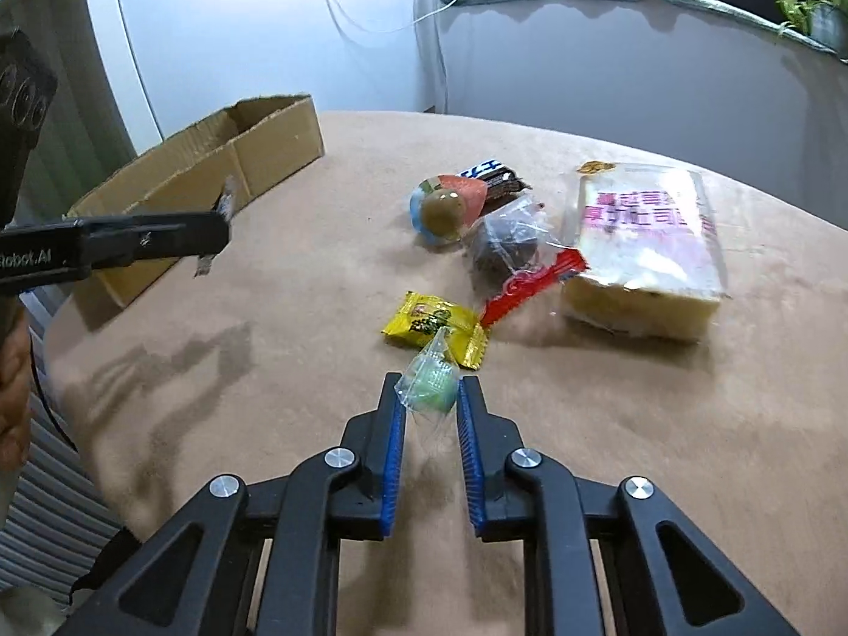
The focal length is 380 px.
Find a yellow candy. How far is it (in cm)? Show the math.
Position in the image: (422, 314)
Edge pixels: (398, 310), (486, 346)
Apparent size = √((486 - 398)² + (346 - 310)²) = 95 px
Physical size ≈ 4.5 cm
Distance from the camera = focal length × physical size / apparent size = 380 × 4.5 / 95 = 18.0 cm
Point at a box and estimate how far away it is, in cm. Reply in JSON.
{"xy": [257, 141], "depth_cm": 27.6}
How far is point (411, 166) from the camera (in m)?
0.306
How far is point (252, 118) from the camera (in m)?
0.385
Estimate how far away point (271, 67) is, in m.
0.435
